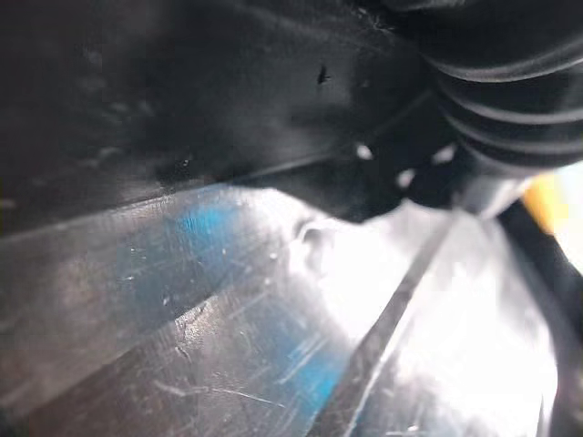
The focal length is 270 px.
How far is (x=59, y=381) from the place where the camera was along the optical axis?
0.06m

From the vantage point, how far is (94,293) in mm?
67

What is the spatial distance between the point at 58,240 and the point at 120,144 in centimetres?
2.9

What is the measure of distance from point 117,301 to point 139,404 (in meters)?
0.02

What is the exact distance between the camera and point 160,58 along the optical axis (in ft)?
0.17

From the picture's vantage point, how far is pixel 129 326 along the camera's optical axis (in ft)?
0.22

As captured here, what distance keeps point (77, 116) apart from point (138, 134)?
12mm

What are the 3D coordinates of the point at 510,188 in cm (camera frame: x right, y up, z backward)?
(6.3, 1.1, -8.2)

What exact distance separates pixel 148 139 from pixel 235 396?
0.07m

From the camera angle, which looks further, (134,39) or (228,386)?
(228,386)

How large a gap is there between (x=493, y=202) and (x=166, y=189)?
10.4 cm

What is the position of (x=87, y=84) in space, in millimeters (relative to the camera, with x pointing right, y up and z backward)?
(-38, 26, -50)

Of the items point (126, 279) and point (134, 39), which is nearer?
point (134, 39)

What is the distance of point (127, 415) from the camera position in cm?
5.9

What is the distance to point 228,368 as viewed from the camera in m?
0.07

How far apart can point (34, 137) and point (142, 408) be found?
0.195 ft

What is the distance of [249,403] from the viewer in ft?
0.23

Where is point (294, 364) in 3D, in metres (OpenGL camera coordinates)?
(-0.001, -0.040, -0.080)

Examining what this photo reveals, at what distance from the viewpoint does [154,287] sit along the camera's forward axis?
72 mm

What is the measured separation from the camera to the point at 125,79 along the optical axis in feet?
0.17
